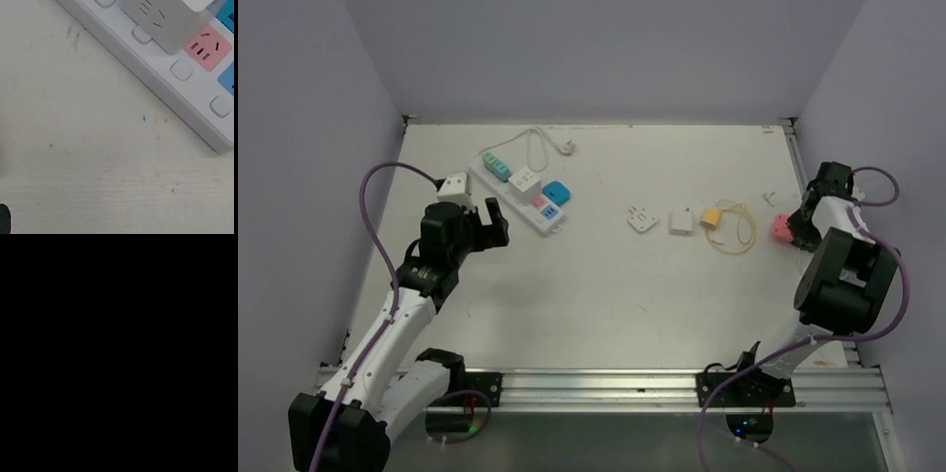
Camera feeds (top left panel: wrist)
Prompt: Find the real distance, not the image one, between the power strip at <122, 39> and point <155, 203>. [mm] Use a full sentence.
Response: The distance from the power strip at <122, 39> to point <155, 203> is 130mm.

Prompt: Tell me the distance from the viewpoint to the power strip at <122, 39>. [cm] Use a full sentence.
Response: Seen from the camera, the power strip at <122, 39> lies at a depth of 31.0cm.

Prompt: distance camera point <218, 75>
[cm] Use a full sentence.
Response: The depth of point <218, 75> is 31.0cm.

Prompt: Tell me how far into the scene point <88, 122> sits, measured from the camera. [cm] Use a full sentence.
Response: Along the camera's viewing axis, point <88, 122> is 31.5cm out.

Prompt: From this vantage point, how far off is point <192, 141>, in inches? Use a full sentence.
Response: Point <192, 141> sits 12.7in from the camera.

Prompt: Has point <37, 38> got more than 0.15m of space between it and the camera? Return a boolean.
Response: True

